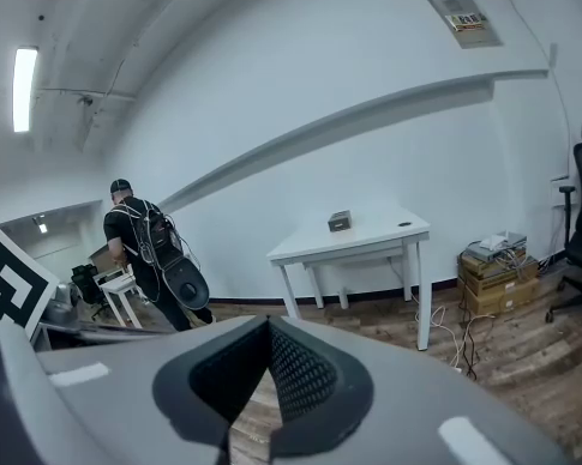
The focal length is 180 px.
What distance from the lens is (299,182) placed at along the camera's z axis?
1.453 meters

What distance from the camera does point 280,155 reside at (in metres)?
1.442

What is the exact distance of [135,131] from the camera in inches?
70.43

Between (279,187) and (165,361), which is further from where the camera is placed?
(279,187)

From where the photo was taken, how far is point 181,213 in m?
2.048

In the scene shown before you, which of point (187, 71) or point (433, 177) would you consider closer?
point (433, 177)

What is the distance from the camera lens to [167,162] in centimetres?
171.2

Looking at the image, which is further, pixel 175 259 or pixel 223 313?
pixel 223 313

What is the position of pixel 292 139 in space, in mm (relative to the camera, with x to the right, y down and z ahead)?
(19, -752, 1370)

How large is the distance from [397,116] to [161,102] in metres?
2.411

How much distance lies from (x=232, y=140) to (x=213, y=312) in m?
1.995

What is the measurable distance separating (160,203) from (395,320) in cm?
273.4

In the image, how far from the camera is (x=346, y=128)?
4.002 ft

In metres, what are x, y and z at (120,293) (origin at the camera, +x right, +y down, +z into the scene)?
(-1.690, 0.634, 1.326)

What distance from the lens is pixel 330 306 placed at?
1.595 m

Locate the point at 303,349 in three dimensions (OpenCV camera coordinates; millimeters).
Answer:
(6, 52, 74)

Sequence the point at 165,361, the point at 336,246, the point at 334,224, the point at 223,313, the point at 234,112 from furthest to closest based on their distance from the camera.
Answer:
1. the point at 223,313
2. the point at 234,112
3. the point at 334,224
4. the point at 336,246
5. the point at 165,361

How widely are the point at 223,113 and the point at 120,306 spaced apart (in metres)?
4.054

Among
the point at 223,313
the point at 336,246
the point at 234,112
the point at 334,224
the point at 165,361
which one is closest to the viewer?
the point at 165,361

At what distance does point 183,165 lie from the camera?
164.4cm

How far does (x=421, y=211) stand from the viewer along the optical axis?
1.199 metres

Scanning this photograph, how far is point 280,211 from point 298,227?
0.688 feet

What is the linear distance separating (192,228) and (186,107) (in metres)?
1.389
